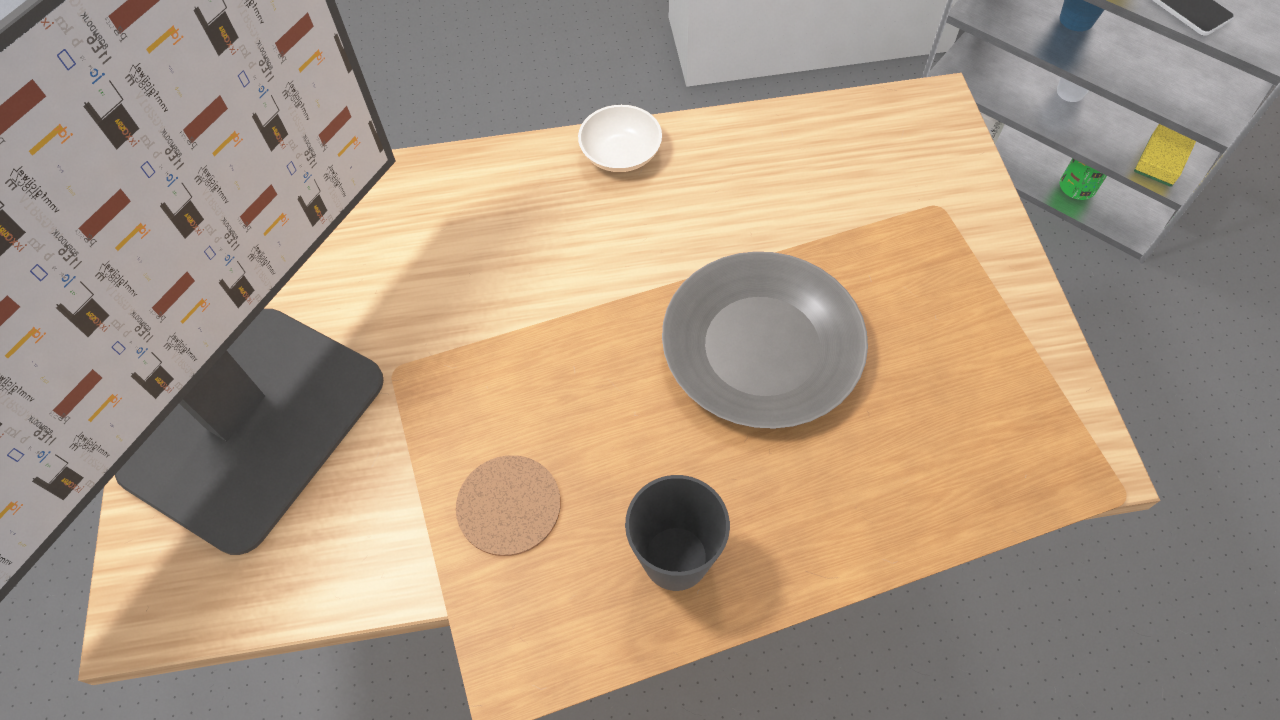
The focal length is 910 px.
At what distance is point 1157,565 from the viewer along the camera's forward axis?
157.0cm

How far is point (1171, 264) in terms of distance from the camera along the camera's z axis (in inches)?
73.68

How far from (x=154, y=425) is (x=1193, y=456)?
1694 millimetres

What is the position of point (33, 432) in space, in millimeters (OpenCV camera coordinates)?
(-428, 51, 640)

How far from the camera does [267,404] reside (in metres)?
0.87

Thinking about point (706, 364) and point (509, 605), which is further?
point (706, 364)

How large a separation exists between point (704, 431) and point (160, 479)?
506mm

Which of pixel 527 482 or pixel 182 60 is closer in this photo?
pixel 182 60

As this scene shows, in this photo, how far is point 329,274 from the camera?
37.69 inches

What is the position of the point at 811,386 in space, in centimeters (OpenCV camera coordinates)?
(16.5, 2.5, 87.0)

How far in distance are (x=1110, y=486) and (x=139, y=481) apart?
0.89 meters

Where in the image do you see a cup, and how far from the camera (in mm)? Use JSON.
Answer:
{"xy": [677, 530], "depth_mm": 807}

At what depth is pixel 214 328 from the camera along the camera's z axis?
0.76m

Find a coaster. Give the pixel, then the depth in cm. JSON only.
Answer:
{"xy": [508, 505], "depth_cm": 82.2}

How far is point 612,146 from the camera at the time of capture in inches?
40.53

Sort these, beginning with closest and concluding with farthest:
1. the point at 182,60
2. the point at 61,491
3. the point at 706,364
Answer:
1. the point at 182,60
2. the point at 61,491
3. the point at 706,364

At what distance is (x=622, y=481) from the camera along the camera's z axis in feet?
2.74

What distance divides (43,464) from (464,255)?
1.428 feet

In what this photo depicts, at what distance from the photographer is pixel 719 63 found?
2.09 metres
